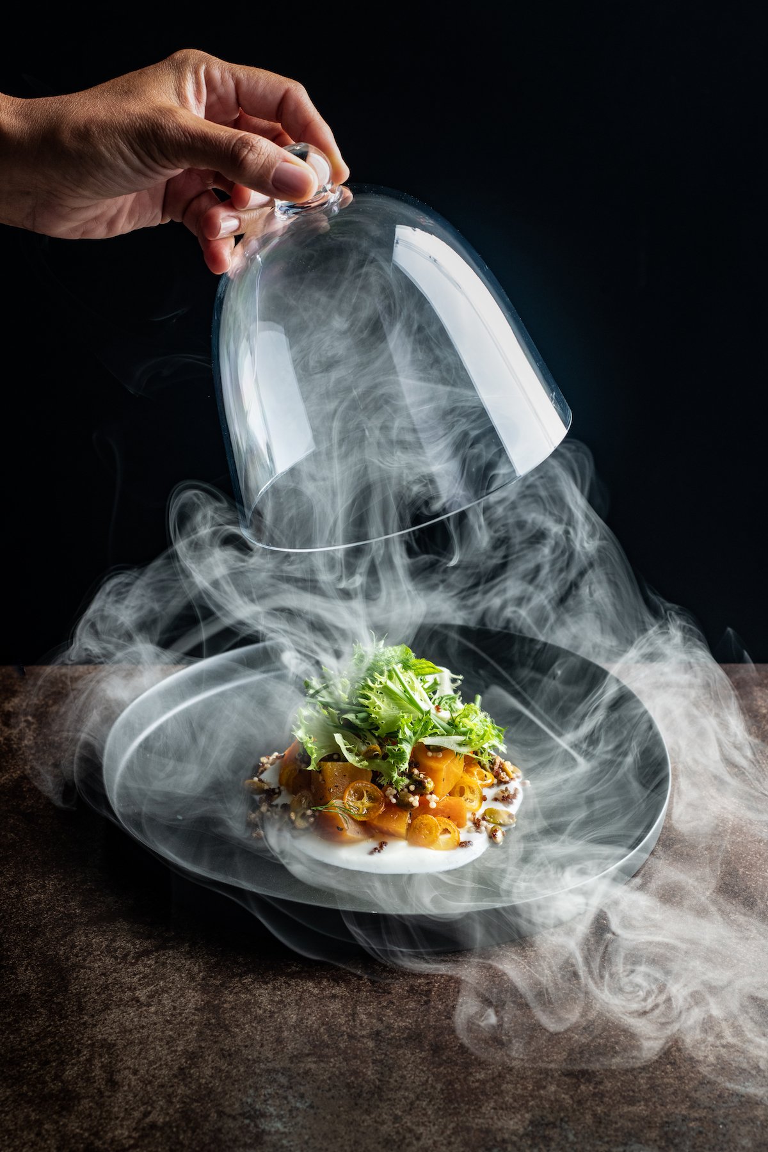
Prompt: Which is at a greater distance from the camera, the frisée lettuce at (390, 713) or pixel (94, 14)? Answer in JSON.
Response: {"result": "pixel (94, 14)"}

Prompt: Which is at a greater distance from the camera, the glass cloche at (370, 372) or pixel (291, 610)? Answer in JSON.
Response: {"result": "pixel (291, 610)"}

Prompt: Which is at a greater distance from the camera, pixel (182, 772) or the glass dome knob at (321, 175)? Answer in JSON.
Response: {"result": "pixel (182, 772)"}

